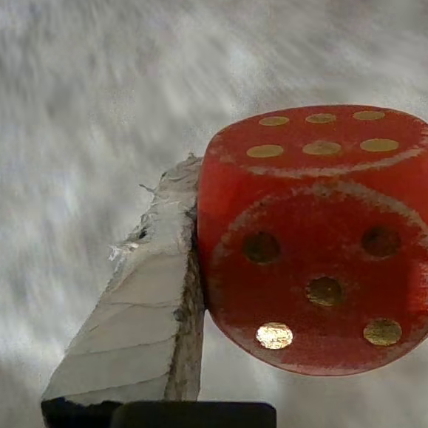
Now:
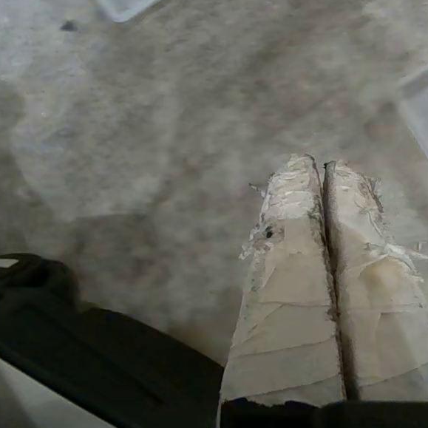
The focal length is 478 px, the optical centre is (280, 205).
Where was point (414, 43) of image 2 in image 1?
out of view
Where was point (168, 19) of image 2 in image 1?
out of view
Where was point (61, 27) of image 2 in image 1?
out of view
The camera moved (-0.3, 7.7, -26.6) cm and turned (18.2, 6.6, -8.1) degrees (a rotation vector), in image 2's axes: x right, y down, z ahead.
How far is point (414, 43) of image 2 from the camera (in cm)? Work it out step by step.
Same point in image 1: out of view, so can't triangulate
Depth by eye ≈ 46.8 cm
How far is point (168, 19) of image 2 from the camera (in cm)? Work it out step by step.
Same point in image 1: out of view, so can't triangulate
Depth by eye ≈ 47.8 cm
